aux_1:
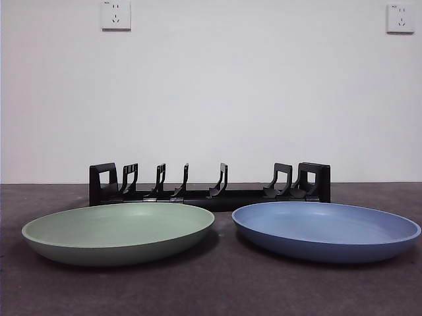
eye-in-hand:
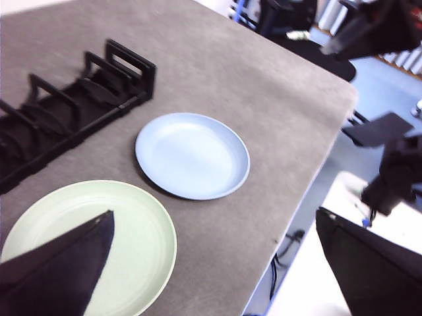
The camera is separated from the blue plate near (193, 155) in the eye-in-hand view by 54 centimetres.
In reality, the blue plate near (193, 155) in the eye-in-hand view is 20 centimetres wide.
